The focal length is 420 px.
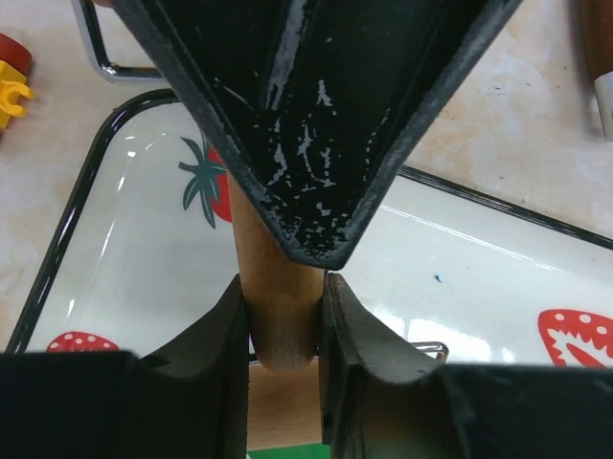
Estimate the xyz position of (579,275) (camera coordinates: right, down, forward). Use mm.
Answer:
(154, 26, 236)

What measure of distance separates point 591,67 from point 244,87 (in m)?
0.259

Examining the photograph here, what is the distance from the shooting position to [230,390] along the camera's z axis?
7.1cm

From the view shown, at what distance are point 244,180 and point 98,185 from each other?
19.3cm

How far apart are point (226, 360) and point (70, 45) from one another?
0.817 feet

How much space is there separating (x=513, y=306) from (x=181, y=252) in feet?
0.614

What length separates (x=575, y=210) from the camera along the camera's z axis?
24.1 cm

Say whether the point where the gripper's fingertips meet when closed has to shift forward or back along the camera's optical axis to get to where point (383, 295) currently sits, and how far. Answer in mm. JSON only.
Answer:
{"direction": "forward", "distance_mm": 81}

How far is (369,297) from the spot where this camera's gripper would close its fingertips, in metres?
0.091

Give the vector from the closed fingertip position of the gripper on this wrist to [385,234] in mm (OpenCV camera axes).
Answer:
(49, -16, 85)

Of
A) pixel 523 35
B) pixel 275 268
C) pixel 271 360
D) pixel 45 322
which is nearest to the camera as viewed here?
pixel 275 268

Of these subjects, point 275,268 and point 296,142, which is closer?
point 296,142

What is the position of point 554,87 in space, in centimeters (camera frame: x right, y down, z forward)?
(14.7, -8.5, 24.9)

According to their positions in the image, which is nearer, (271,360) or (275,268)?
(275,268)

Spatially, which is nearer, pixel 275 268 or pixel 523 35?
pixel 275 268

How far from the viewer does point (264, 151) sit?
6.9 centimetres

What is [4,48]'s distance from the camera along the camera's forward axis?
21.6 cm

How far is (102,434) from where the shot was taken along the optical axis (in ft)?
0.096

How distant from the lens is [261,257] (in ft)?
0.325

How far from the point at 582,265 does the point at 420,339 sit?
10.3 centimetres

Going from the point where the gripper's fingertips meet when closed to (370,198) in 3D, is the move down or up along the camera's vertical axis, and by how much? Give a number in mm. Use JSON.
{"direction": "up", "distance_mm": 25}

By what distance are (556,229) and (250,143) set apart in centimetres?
22.9

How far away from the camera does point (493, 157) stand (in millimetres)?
243

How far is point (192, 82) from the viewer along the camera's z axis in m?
0.061

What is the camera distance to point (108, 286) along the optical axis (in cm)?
22.6

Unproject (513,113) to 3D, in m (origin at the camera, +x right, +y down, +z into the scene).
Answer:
(0.122, -0.068, 0.246)

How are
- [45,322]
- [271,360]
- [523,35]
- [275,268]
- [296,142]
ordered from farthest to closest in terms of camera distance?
[523,35] → [45,322] → [271,360] → [275,268] → [296,142]
